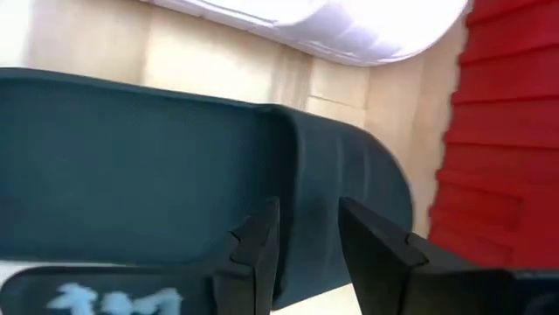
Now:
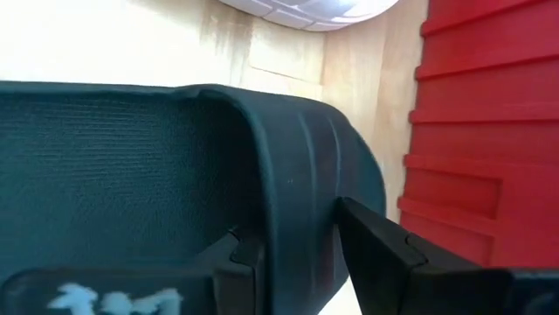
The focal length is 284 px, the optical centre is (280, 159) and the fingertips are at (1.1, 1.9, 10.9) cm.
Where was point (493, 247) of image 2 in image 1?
[512, 255]
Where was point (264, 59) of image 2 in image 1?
[320, 88]
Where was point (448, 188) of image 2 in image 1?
[475, 202]
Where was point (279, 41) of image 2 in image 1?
[333, 75]
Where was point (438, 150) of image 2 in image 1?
[468, 168]
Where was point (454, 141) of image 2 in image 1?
[482, 161]
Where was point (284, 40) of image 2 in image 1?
[337, 74]
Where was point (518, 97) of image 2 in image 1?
[540, 127]
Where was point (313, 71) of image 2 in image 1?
[359, 98]
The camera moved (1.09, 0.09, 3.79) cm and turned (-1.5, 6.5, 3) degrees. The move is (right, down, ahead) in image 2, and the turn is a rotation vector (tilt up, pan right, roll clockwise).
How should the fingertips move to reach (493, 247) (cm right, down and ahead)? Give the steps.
Match in image 1: (512, 255)
Lens distortion: small
Corrected for the turn = (512, 255) rotated by (1.5, -6.5, -3) degrees = (465, 229)
Disparity in x = 465 − 493 = -28 px
Pixels from centre = 465 − 280 = 185 px
Depth = (focal length × move right − pixels from centre × move ahead) ÷ disparity = (284 × 1.09 − 185 × 3.79) ÷ (-28) = (309.56 − 701.15) ÷ (-28) = -391.59 ÷ (-28) = 14.0 cm
Right of the camera = (x − centre x) × depth ÷ focal length = (493 − 280) × 14.0 ÷ 284 = 10.5 cm
Down from the camera = (y − centre y) × depth ÷ focal length = (247 − 159) × 14.0 ÷ 284 = 4.3 cm
Offset = (right, down, depth) − fingertips = (10.5, 4.3, 14.0) − (1.1, 1.9, 10.9) = (9.4, 2.4, 3.1) cm
Between the fingers? no
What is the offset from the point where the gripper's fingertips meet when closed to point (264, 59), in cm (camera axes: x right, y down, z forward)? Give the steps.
Match in image 1: (320, 88)
Lens distortion: small
Corrected for the turn = (320, 88) rotated by (1.5, -6.5, -3) degrees = (284, 80)
Disparity in y = 80 − 59 = 21 px
Pixels from centre = 80 − 159 = -79 px
Depth = (focal length × move down − pixels from centre × move ahead) ÷ disparity = (284 × 0.09 − (-79) × 3.79) ÷ 21 = (25.56 − (-299.41)) ÷ 21 = 324.97 ÷ 21 = 15.5 cm
Right of the camera = (x − centre x) × depth ÷ focal length = (264 − 280) × 15.5 ÷ 284 = -0.9 cm
Down from the camera = (y − centre y) × depth ÷ focal length = (59 − 159) × 15.5 ÷ 284 = -5.5 cm
Offset = (right, down, depth) − fingertips = (-0.9, -5.5, 15.5) − (1.1, 1.9, 10.9) = (-2.0, -7.4, 4.6) cm
Between the fingers? no
